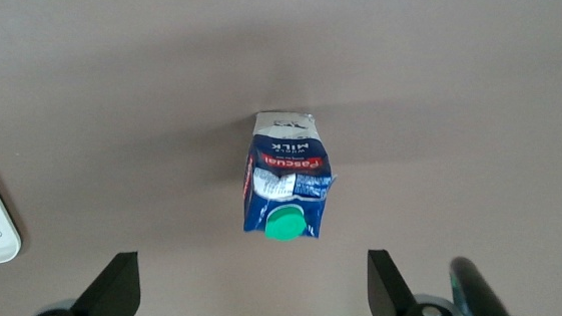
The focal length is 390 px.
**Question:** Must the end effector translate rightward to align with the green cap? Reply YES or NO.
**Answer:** YES

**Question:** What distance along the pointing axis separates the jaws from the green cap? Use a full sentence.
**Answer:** The gripper's remaining advance to be level with the green cap is 6.0 in.

